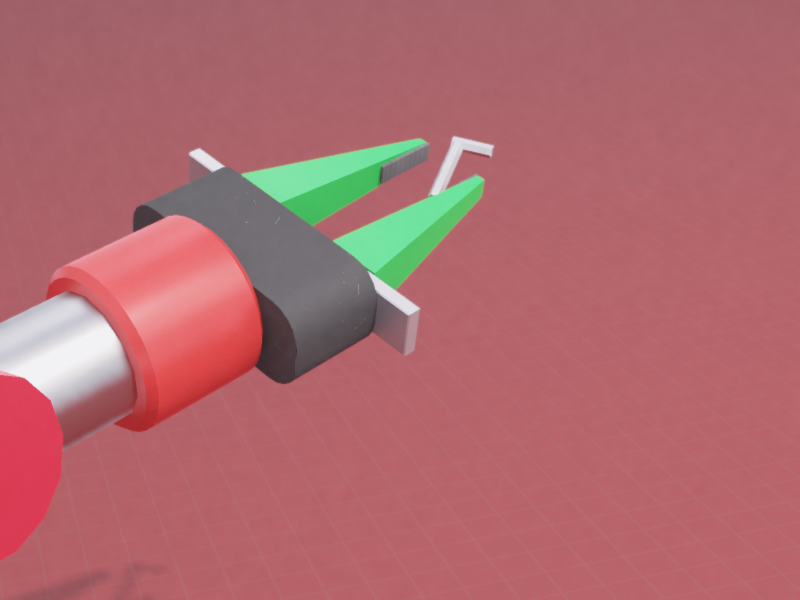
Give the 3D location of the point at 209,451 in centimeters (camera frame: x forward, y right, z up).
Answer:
(112.6, -14.7, -11.7)

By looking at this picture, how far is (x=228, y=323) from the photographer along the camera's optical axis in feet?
1.67

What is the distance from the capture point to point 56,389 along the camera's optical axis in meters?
0.48

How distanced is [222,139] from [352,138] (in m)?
0.19

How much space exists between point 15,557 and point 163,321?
1.789 ft

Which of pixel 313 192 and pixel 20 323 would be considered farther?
pixel 313 192

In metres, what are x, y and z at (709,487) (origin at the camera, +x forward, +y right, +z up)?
(1.046, 0.222, -0.134)

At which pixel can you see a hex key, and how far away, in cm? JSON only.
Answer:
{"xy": [453, 158], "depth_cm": 61.7}

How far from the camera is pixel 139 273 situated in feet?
1.63

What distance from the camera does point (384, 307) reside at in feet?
1.76

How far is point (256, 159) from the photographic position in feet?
6.51

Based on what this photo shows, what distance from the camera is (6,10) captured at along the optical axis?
336.8 cm

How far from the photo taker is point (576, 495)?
40.97 inches

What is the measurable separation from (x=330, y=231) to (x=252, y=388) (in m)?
0.45

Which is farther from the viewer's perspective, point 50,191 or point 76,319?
point 50,191

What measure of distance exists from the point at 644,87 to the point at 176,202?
6.203 ft

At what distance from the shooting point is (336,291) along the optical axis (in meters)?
0.52
